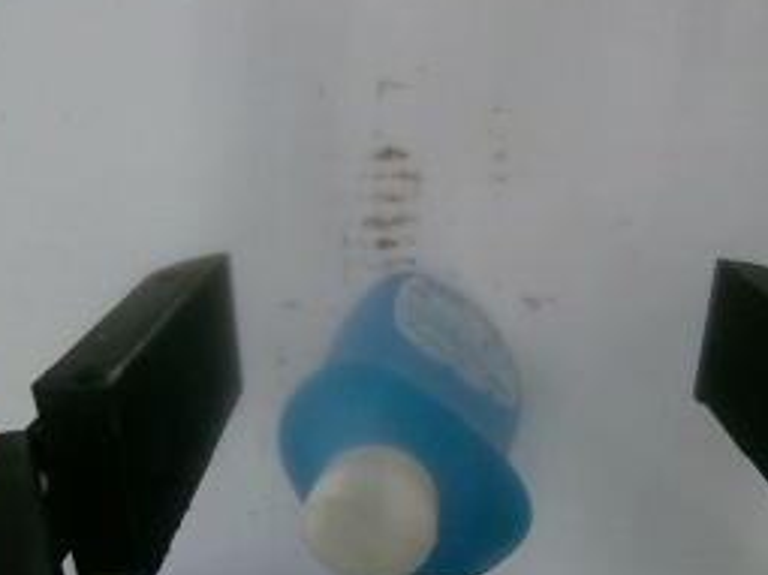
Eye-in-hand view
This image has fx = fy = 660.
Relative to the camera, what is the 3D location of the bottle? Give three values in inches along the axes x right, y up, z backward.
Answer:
(0.0, -1.5, -7.0)
